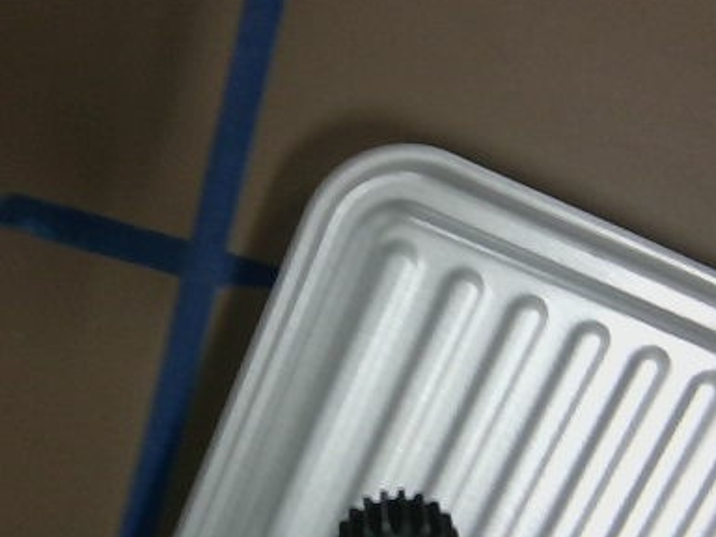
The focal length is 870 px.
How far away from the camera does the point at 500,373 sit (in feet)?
0.812

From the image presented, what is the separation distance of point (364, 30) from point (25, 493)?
0.517 ft

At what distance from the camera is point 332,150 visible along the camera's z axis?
22.9cm

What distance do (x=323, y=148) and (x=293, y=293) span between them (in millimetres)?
39

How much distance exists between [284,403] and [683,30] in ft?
0.480

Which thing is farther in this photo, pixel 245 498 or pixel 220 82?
pixel 245 498

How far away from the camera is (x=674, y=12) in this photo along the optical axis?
0.232m

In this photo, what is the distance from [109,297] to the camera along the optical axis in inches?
9.09

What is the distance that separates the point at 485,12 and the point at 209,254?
3.75 inches

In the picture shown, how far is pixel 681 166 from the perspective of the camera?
0.242 m

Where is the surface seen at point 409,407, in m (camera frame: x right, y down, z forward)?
(0.015, 0.040, 0.246)

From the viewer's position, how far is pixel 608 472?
0.850 feet

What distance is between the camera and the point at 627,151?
23.9cm

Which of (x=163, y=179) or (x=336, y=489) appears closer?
(x=163, y=179)

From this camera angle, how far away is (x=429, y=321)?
0.790ft

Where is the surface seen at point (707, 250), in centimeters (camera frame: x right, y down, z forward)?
(9.9, -0.5, 24.8)

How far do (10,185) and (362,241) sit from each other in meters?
0.092

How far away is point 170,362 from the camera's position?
0.778 ft

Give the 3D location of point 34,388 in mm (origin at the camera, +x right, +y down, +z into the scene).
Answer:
(-89, 33, 234)

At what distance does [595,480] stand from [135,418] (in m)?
0.136
